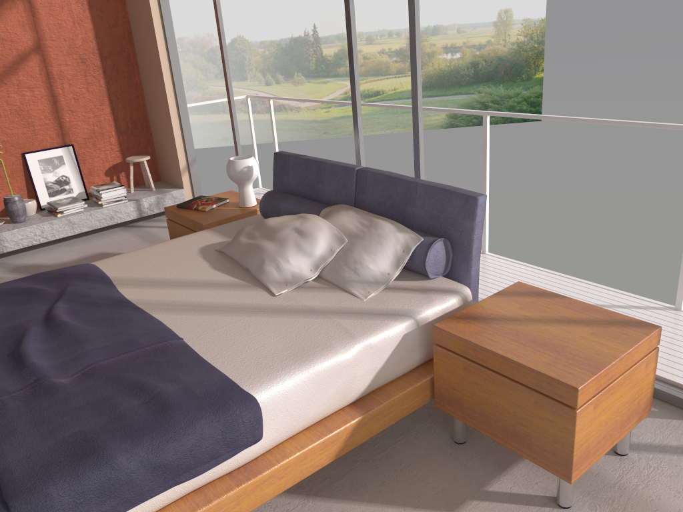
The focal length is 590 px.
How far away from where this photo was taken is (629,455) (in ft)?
7.79

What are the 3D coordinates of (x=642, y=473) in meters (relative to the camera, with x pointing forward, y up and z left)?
(2.28, -0.84, -1.16)

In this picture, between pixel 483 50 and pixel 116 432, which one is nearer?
pixel 116 432

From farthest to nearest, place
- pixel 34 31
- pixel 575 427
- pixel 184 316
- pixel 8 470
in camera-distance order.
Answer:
1. pixel 34 31
2. pixel 184 316
3. pixel 575 427
4. pixel 8 470

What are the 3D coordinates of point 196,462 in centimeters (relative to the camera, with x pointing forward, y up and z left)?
(184, -64, 45)

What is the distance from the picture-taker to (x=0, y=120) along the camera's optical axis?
17.6 feet

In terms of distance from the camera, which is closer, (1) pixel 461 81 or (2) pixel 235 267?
(2) pixel 235 267

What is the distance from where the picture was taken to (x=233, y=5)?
21012mm

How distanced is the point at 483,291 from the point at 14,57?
182 inches

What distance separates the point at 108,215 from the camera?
18.4 feet

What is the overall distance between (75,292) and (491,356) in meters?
1.97

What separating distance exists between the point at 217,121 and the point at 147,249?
20.1 m

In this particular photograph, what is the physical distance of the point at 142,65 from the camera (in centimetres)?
593

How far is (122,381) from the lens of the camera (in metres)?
2.06

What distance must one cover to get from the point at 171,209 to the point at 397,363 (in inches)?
96.5

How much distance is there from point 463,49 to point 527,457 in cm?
2133

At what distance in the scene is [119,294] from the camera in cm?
286

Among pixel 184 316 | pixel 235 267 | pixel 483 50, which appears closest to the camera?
pixel 184 316

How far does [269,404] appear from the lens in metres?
2.04

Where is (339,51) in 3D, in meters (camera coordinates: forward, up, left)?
(21.52, 7.46, 0.08)

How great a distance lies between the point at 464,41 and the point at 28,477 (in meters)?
22.1

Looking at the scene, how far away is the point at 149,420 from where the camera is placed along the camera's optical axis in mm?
1848

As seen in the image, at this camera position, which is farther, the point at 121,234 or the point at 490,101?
the point at 490,101
